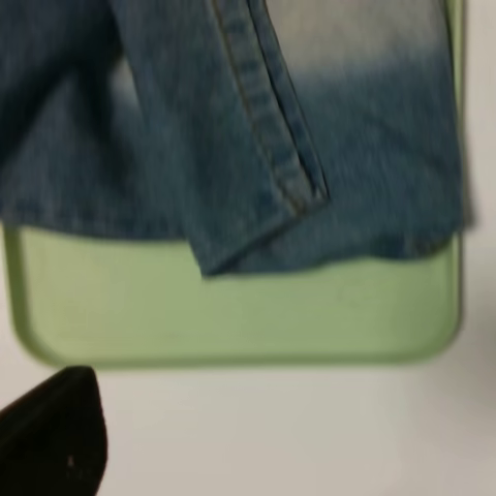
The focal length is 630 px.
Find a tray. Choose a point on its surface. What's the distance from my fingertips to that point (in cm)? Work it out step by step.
Where the fingertips would meet: at (353, 404), depth: about 12.4 cm
Tray: at (259, 320), depth: about 36.6 cm
Forward = object depth - fingertip depth = 36.6 - 12.4 = 24.2 cm
Right of the fingertips: about -4.8 cm
Down from the fingertips: about 1.0 cm
Straight-line distance = sqrt(forward^2 + right^2 + down^2) = sqrt(24.2^2 + (-4.8)^2 + 1.0^2) = 24.7 cm
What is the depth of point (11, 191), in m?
0.331
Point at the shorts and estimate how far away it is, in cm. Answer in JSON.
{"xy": [290, 134], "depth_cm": 32.6}
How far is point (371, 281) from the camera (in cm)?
35.9
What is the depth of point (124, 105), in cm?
34.1
